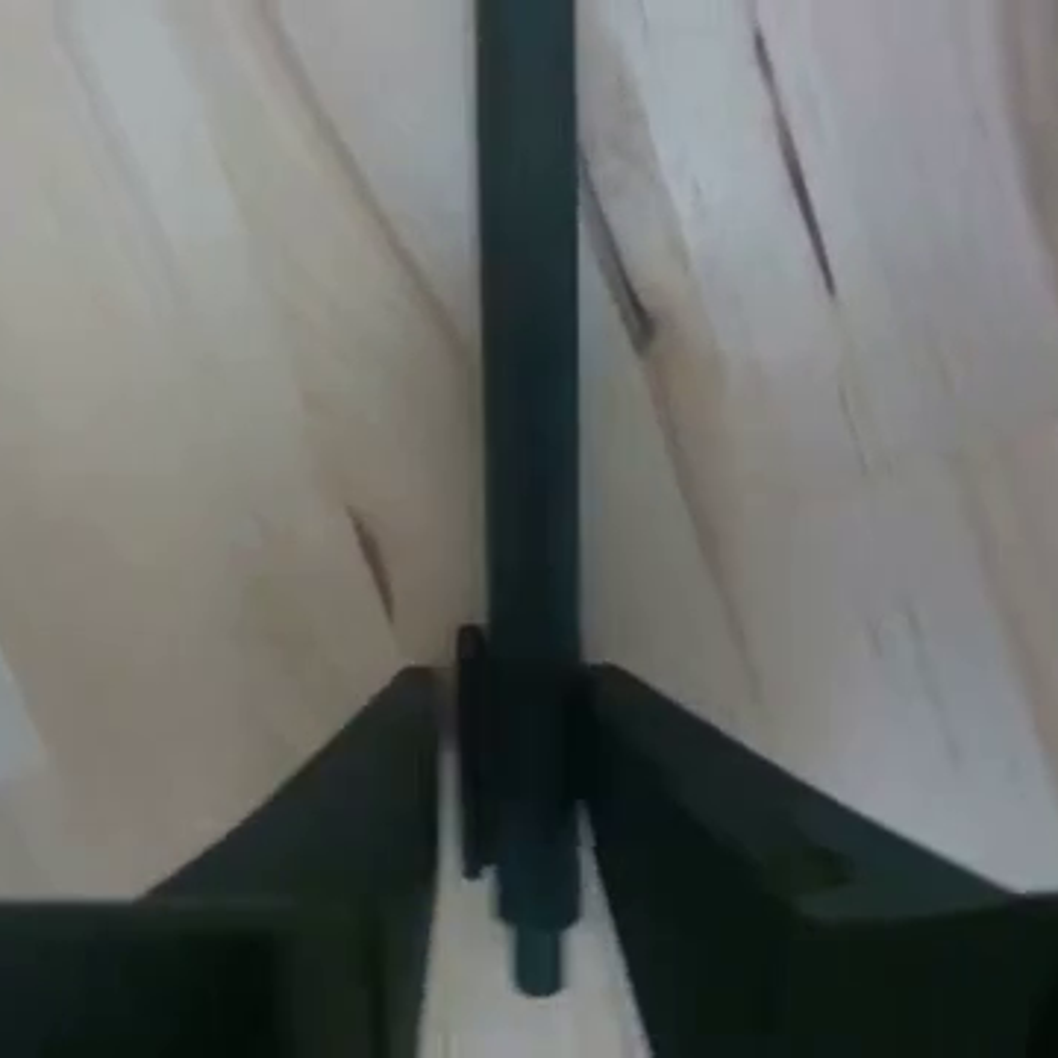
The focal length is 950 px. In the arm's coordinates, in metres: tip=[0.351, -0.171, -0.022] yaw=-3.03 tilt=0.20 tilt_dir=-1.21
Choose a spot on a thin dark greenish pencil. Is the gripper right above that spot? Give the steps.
Thin dark greenish pencil: at (524, 351)
Going straight down, the gripper lands at: (509, 695)
Gap right in the picture ≈ 0.000 m
Gap up in the picture ≈ 0.038 m
Picture right, in the arm's axes = (cos(yaw), sin(yaw)) = (cos(-3.03), sin(-3.03)) = (-0.994, -0.111)
Picture up, in the arm's axes = (-sin(yaw), cos(yaw)) = (0.111, -0.994)
Move = gap right * picture right + gap up * picture up = 0.000 * (-0.994, -0.111) + 0.038 * (0.111, -0.994) = (0.004, -0.038) m
Target = tip + move = (0.351, -0.171) + (0.004, -0.038) = (0.355, -0.209) m
Distance to move = sqrt(0.004^2 + (-0.038)^2) = 0.038 m
Lined up (within 0.02 m)? 0.038 >= 0.02, so no
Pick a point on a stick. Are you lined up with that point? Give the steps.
Stick: at (524, 636)
Going straight down, the gripper lands at: (509, 695)
Gap right in the picture ≈ 0.000 m
Gap up in the picture ≈ 0.012 m
Picture right, in the arm's axes = (cos(yaw), sin(yaw)) = (cos(-3.03), sin(-3.03)) = (-0.994, -0.111)
Picture up, in the arm's axes = (-sin(yaw), cos(yaw)) = (0.111, -0.994)
Move = gap right * picture right + gap up * picture up = 0.000 * (-0.994, -0.111) + 0.012 * (0.111, -0.994) = (0.001, -0.012) m
Target = tip + move = (0.351, -0.171) + (0.001, -0.012) = (0.352, -0.183) m
Distance to move = sqrt(0.001^2 + (-0.012)^2) = 0.012 m
Lined up (within 0.02 m)? 0.012 < 0.02, so yes
